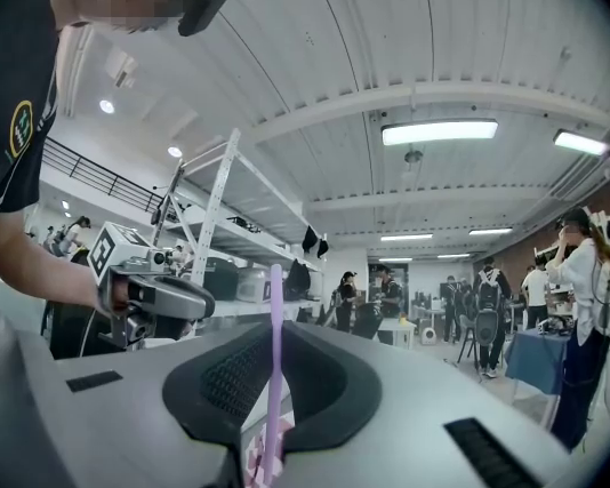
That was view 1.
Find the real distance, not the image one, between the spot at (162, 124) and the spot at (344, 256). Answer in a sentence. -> A straight line from the spot at (162, 124) to the spot at (344, 256) would be 5.53 metres long.
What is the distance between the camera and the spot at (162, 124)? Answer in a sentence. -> The estimated depth of the spot at (162, 124) from the camera is 1.62 metres.
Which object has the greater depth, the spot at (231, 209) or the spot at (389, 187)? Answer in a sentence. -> Depth comparison of the spot at (231, 209) and the spot at (389, 187): the farther is the spot at (389, 187).
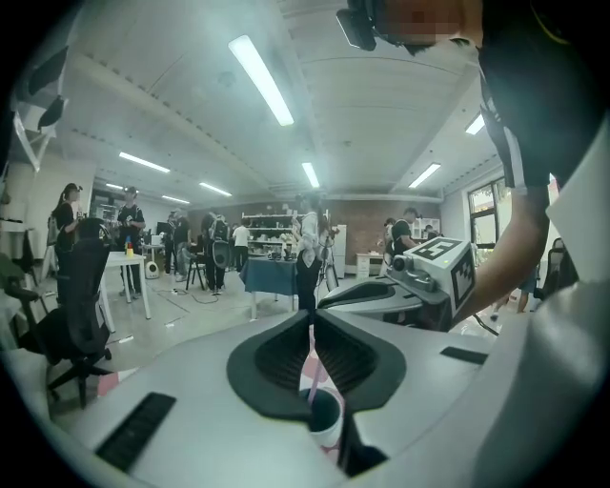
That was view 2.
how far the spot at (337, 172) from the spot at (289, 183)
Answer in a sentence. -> The vector from the spot at (337, 172) to the spot at (289, 183) has a length of 1.52 metres.
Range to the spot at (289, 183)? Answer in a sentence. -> By my estimate, the spot at (289, 183) is 4.24 metres from the camera.
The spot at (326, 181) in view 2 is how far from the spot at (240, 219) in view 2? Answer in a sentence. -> The distance separating the spot at (240, 219) in view 2 and the spot at (326, 181) in view 2 is roughly 3.06 metres.
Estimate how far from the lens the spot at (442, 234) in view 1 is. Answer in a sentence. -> The z-distance from the camera to the spot at (442, 234) in view 1 is 4.17 metres.
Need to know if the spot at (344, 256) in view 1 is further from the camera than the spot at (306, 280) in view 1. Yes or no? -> Yes.
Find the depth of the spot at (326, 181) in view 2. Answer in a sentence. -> The spot at (326, 181) in view 2 has a depth from the camera of 3.87 metres.
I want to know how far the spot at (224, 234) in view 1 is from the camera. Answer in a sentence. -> From where the picture was taken, the spot at (224, 234) in view 1 is about 0.94 metres away.
